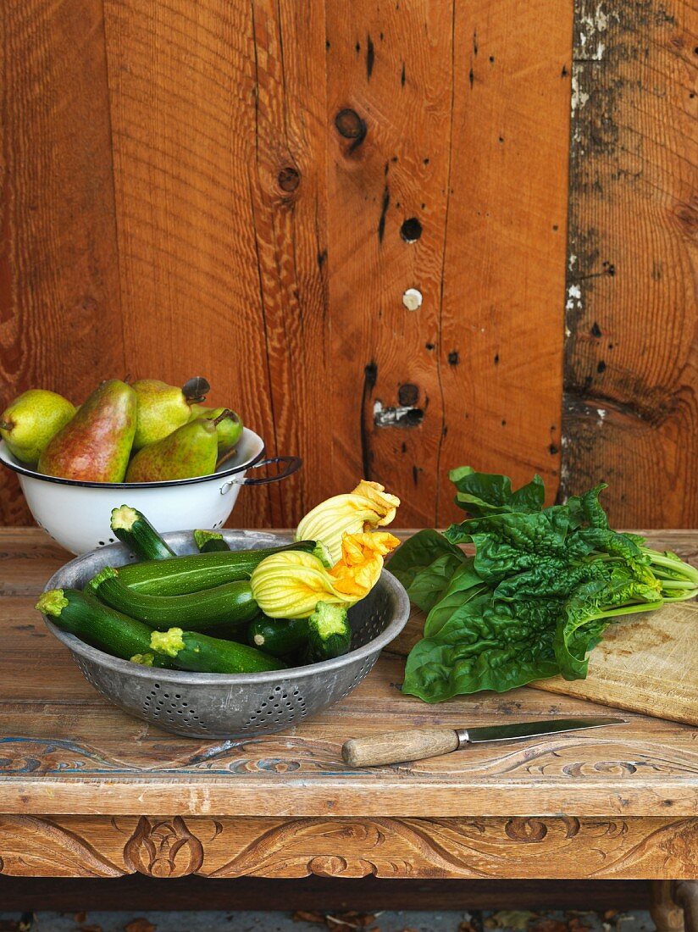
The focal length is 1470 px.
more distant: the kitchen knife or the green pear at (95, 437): The green pear.
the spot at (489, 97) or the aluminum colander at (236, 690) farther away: The spot at (489, 97).
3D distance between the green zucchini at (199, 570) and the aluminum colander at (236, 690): 12.7 centimetres.
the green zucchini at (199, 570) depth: 114.8 centimetres.
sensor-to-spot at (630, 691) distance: 118.1 centimetres.
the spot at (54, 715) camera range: 116.1 centimetres.
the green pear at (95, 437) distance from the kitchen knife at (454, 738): 43.6 centimetres.
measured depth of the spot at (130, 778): 107.6 centimetres.
